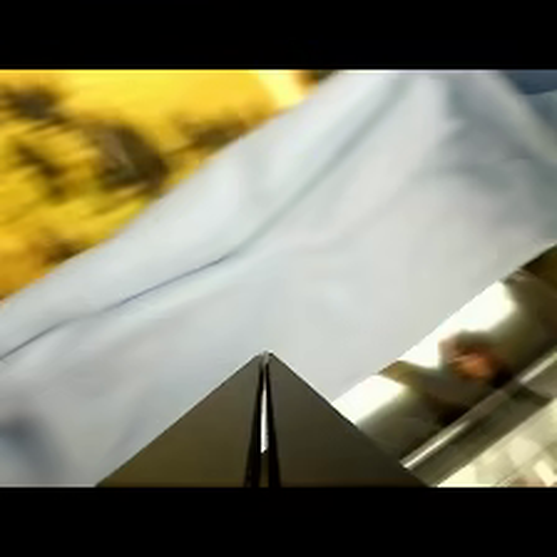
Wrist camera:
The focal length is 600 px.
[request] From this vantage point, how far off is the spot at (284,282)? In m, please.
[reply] about 0.321 metres
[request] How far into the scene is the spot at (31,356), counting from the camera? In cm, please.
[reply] about 28.3 centimetres
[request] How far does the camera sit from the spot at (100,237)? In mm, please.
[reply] about 279 millimetres
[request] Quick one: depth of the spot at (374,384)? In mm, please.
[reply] about 372 millimetres
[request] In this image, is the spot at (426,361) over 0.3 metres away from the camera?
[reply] yes
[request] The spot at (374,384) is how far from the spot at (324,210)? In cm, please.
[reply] about 12.2 centimetres
